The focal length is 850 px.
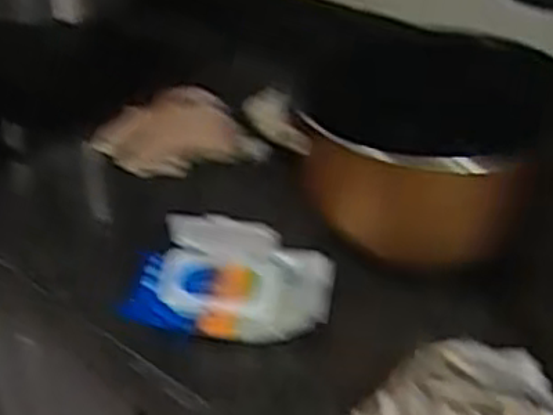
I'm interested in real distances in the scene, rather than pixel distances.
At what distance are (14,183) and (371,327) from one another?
2.055 feet

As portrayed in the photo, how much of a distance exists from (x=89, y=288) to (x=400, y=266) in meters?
0.29

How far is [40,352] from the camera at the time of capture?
857 mm

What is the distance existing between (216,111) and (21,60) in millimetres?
334

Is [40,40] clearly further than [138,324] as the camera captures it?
Yes

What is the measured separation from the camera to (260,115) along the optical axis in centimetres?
96.6

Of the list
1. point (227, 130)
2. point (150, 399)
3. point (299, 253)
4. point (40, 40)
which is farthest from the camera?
point (40, 40)

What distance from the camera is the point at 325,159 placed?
0.92m

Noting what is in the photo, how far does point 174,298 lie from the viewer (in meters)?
0.73

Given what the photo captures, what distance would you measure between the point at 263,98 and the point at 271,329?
0.33 metres

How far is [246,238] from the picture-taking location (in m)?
0.74

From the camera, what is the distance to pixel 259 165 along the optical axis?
97.5cm

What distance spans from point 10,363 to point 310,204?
0.37 m

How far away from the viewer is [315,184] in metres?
0.94

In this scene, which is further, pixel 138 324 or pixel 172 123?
pixel 172 123

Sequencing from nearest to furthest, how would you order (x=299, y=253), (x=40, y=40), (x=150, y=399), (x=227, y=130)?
(x=150, y=399) < (x=299, y=253) < (x=227, y=130) < (x=40, y=40)

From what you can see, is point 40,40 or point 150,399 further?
point 40,40

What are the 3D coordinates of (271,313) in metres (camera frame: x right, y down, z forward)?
(-0.004, 0.090, 0.723)

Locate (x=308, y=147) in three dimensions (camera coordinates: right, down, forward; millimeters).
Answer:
(34, -64, 936)

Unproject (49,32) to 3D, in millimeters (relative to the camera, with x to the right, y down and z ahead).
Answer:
(-299, -228, 1129)

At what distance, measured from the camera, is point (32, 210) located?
44.68 inches

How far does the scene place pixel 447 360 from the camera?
2.152 feet

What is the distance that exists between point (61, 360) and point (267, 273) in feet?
0.80
